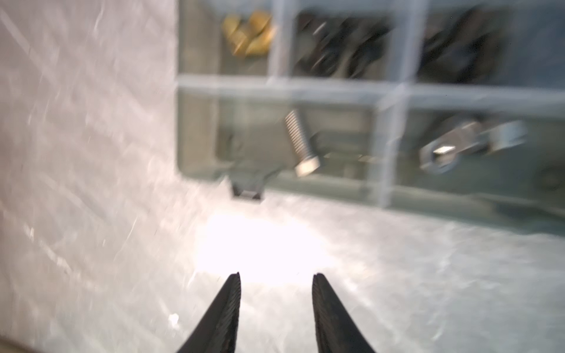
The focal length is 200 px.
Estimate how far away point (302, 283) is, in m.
0.197
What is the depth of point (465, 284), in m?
0.163
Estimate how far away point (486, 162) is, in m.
0.147
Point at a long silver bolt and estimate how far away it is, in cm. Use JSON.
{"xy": [309, 161], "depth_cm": 15.3}
